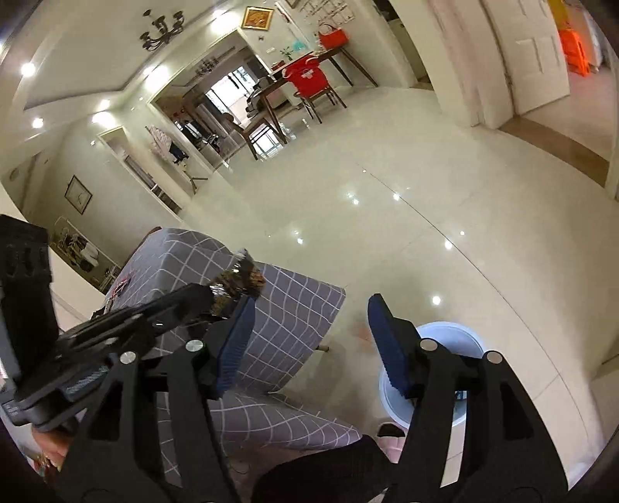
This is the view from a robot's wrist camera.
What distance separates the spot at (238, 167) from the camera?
The camera is 129.4in from the spot at (238, 167).

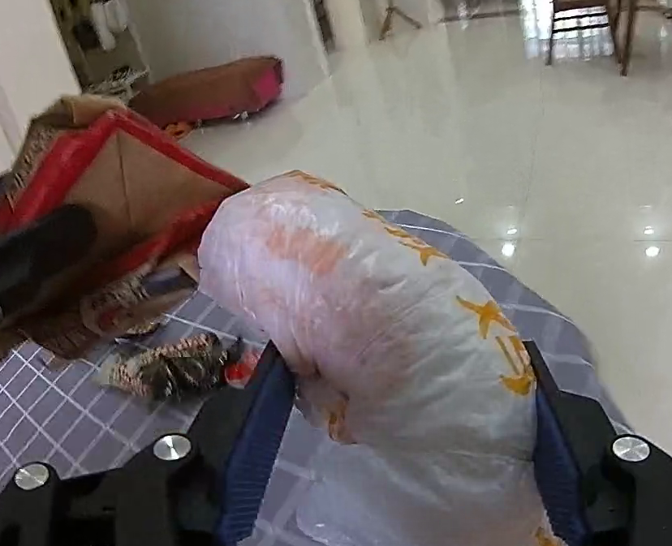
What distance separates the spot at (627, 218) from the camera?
The camera is 53.8in from the spot at (627, 218).

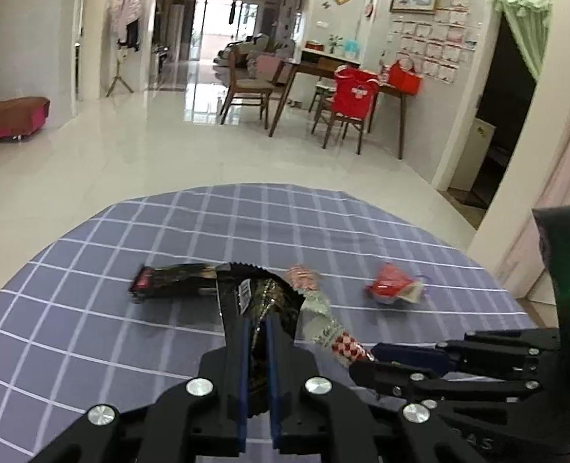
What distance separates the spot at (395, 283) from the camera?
The camera is 10.5in from the spot at (395, 283).

